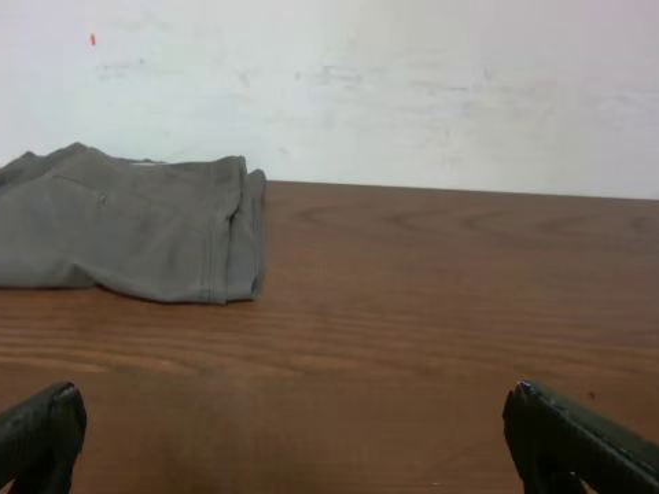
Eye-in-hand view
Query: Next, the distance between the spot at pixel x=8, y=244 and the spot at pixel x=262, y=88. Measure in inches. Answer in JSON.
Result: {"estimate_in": 12.7}
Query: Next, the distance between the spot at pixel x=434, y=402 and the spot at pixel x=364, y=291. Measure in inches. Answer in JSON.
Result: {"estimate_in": 5.0}
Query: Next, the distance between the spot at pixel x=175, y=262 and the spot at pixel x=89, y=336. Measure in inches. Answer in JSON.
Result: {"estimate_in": 3.5}
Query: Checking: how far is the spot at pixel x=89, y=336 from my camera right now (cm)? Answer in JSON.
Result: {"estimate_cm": 32.0}
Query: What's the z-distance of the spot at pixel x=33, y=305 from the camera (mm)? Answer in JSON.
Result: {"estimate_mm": 340}
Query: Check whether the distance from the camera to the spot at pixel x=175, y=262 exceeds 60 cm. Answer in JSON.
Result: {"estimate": false}
